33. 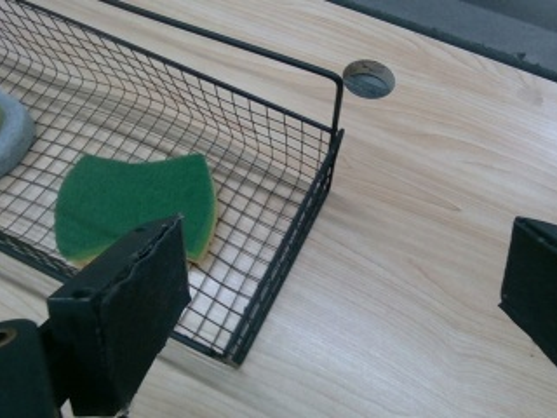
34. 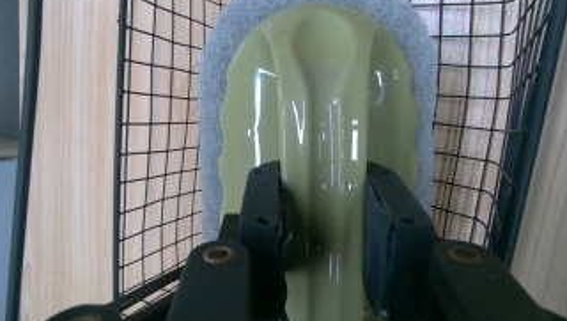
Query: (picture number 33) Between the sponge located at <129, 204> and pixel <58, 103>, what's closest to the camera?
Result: the sponge located at <129, 204>
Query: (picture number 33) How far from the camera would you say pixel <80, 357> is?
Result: around 6.5 centimetres
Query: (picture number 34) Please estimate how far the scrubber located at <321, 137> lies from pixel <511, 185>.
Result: around 5.0 centimetres
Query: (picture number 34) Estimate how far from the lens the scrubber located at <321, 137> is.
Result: around 9.2 centimetres
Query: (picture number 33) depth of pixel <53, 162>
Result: around 30.8 centimetres
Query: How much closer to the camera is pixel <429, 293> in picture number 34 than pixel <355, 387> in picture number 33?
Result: 15.7 centimetres
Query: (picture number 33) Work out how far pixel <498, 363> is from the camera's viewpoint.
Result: around 23.4 centimetres
